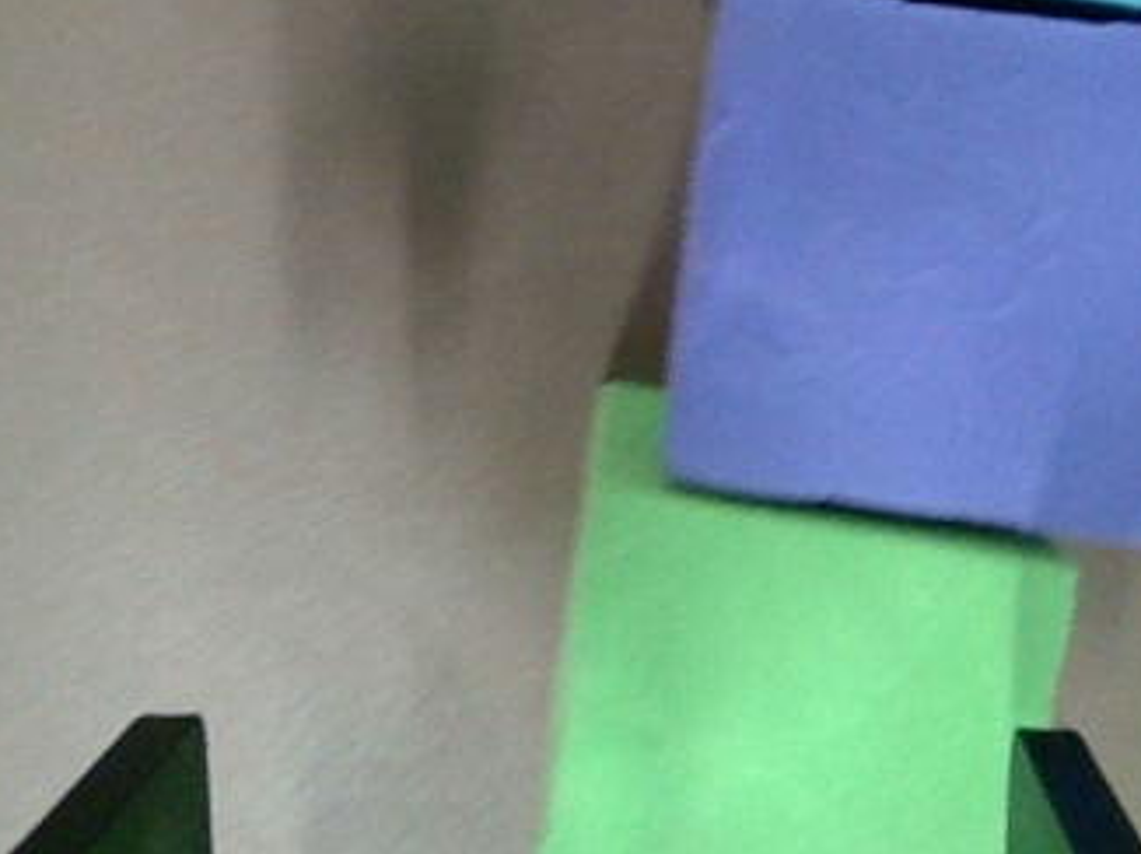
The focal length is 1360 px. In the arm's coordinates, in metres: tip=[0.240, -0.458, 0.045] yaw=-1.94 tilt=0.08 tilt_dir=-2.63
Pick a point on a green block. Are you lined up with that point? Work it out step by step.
Green block: at (799, 687)
Where the gripper would land: (611, 797)
Error right in the picture ≈ 0.022 m
Error up in the picture ≈ 0.014 m
Picture right, in the arm's axes = (cos(yaw), sin(yaw)) = (cos(-1.94), sin(-1.94)) = (-0.361, -0.933)
Picture up, in the arm's axes = (-sin(yaw), cos(yaw)) = (0.933, -0.361)
Move = error right × picture right + error up × picture up = 0.022 × (-0.361, -0.933) + 0.014 × (0.933, -0.361) = (0.005, -0.026) m
New position = tip + move = (0.240, -0.458) + (0.005, -0.026) = (0.245, -0.484) m
Length of the move = √(0.005² + (-0.026)²) = 0.026 m
Lined up (within 0.02 m)? 0.026 ≥ 0.02, so no
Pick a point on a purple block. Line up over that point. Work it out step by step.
Purple block: at (960, 215)
Where the gripper would land: (611, 797)
Error right in the picture ≈ 0.041 m
Error up in the picture ≈ 0.071 m
Picture right, in the arm's axes = (cos(yaw), sin(yaw)) = (cos(-1.94), sin(-1.94)) = (-0.361, -0.933)
Picture up, in the arm's axes = (-sin(yaw), cos(yaw)) = (0.933, -0.361)
Move = error right × picture right + error up × picture up = 0.041 × (-0.361, -0.933) + 0.071 × (0.933, -0.361) = (0.051, -0.064) m
New position = tip + move = (0.240, -0.458) + (0.051, -0.064) = (0.291, -0.522) m
Length of the move = √(0.051² + (-0.064)²) = 0.082 m
Lined up to begin with (within 0.02 m)? 0.082 ≥ 0.02, so no
